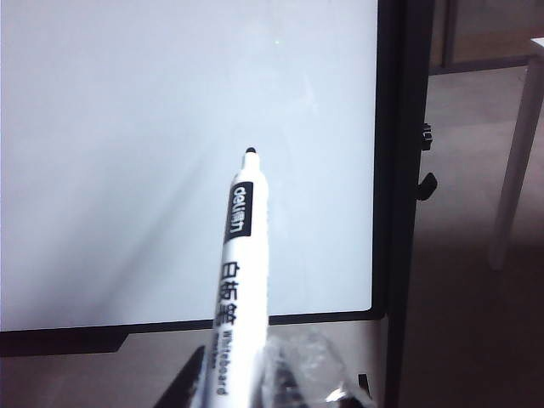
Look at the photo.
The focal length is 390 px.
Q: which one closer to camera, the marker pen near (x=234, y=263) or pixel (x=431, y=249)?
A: the marker pen near (x=234, y=263)
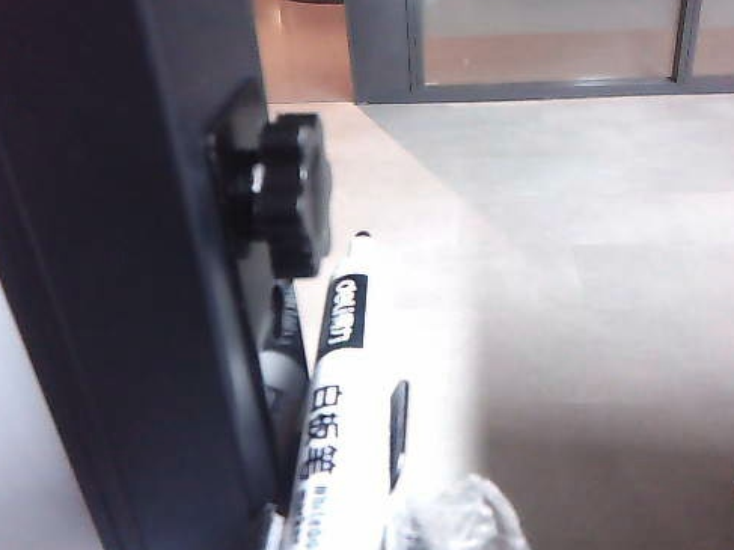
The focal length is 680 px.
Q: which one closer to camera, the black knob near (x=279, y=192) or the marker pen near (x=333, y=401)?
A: the black knob
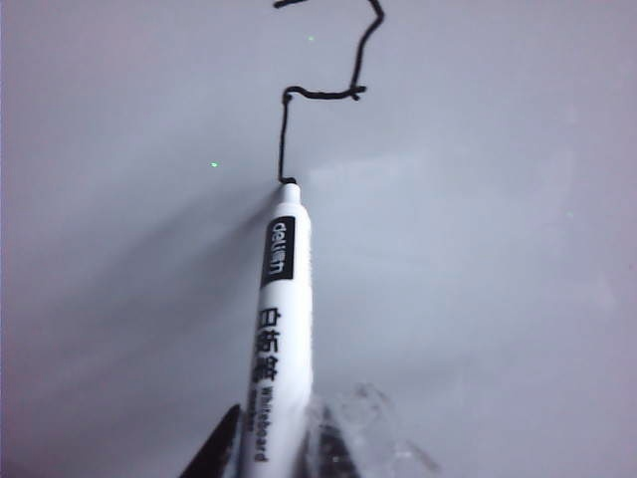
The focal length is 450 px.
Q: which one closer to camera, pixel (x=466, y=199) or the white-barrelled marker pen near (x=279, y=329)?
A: the white-barrelled marker pen near (x=279, y=329)
